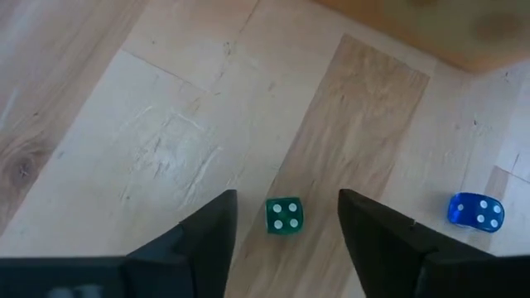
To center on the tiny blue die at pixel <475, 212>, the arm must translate right.
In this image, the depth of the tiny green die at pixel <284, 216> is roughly 0.10 meters.
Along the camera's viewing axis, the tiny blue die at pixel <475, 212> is 0.11 meters out.
